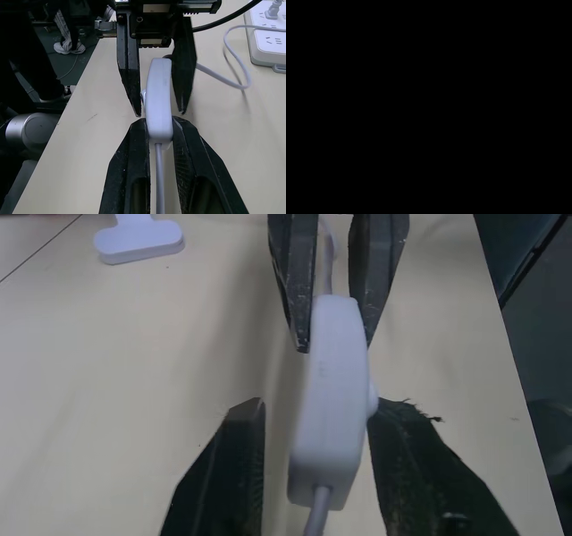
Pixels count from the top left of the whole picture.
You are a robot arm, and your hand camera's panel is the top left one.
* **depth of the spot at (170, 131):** 0.08 metres
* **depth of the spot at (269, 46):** 0.27 metres
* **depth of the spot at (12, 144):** 0.33 metres
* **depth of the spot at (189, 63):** 0.12 metres
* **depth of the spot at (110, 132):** 0.21 metres
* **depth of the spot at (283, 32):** 0.29 metres
